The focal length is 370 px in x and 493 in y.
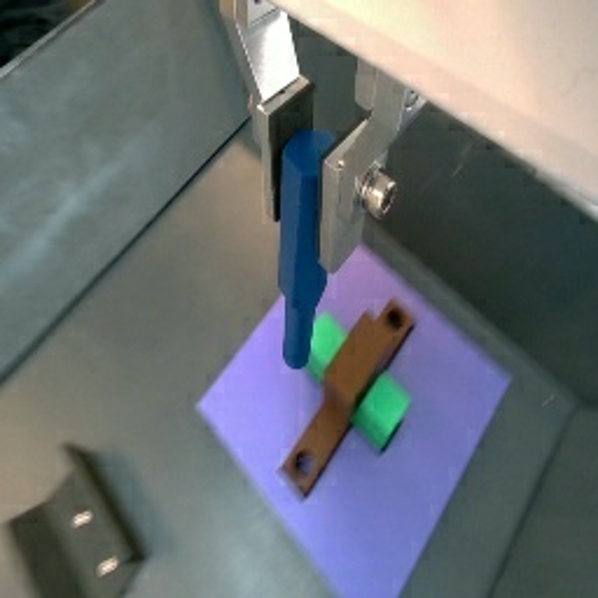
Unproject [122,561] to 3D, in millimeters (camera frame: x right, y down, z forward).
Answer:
(-162, 189, 345)

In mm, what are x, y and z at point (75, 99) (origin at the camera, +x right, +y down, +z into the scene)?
(-288, -199, 481)

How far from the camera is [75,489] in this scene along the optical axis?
1.344 feet

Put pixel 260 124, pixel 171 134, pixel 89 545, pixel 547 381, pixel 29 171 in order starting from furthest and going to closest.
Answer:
pixel 171 134, pixel 29 171, pixel 547 381, pixel 89 545, pixel 260 124

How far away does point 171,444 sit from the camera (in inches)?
16.81

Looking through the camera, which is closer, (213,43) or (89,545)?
(89,545)

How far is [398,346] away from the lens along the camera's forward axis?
1.285 ft

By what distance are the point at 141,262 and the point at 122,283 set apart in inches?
1.31

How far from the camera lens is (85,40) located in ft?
1.577

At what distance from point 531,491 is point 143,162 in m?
0.575

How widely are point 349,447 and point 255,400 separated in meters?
0.102

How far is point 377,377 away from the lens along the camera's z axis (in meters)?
0.338

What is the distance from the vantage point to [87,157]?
49.1 cm

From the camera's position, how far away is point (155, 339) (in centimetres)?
47.4

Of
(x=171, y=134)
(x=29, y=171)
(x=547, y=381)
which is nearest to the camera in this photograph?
(x=547, y=381)

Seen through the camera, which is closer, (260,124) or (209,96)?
(260,124)

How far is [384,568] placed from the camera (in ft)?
1.058

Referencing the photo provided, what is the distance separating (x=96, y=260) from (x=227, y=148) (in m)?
0.231

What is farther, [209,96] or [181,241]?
[209,96]

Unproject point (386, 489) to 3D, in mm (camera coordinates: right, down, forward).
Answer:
(89, 136, 345)

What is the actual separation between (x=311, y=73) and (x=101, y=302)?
36.4 centimetres

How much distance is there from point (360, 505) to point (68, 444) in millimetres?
311

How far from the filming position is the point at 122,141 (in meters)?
0.510
